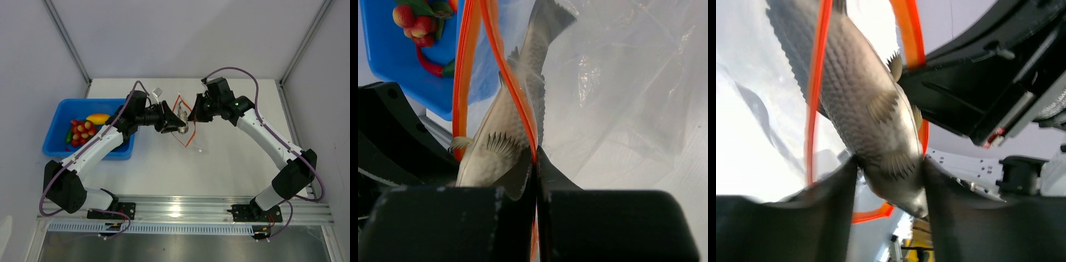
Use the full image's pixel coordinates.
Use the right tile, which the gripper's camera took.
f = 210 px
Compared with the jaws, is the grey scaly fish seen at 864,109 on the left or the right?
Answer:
Left
